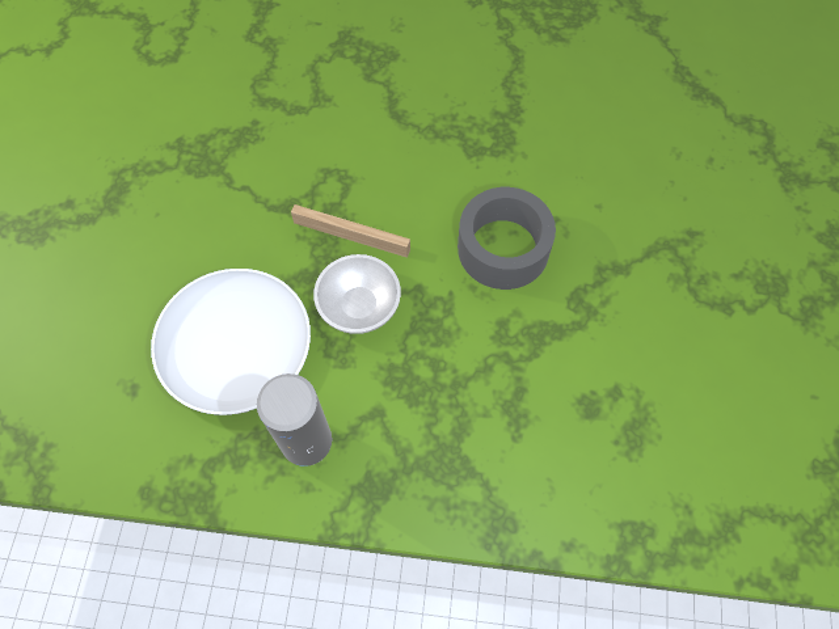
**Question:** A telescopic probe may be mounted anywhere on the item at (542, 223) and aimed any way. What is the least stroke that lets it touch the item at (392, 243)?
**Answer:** 55 mm

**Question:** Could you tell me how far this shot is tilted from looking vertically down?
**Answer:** 25°

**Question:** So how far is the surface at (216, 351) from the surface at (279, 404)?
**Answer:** 193 mm

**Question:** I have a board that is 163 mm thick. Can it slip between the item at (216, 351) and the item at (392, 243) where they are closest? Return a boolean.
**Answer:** False

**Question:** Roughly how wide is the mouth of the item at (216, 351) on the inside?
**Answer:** 163 mm

